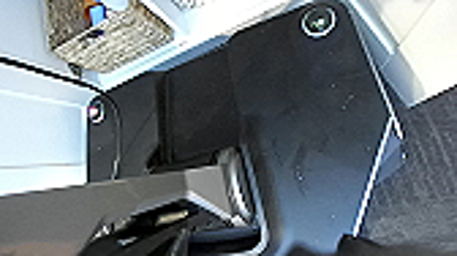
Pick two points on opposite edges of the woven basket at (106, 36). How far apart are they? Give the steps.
Actual span ~ 37.2 cm
Opposite edges: (50, 36), (170, 36)
Span in pixels = 170 - 50 = 120 px
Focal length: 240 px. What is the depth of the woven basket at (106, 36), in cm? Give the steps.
Depth = focal length * actual span / span in pixels = 240 * 37.2 / 120 = 74.4 cm
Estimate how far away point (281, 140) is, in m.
0.411
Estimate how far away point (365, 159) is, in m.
0.358
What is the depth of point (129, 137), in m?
0.550
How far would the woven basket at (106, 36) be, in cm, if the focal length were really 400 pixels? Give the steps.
Depth = focal length * actual span / span in pixels = 400 * 37.2 / 120 = 124.0 cm
